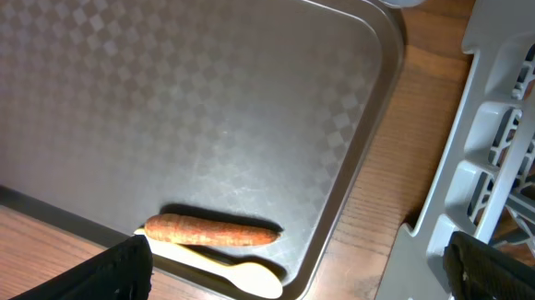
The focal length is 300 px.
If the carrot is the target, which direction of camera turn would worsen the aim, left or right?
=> right
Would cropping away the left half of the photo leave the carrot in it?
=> no
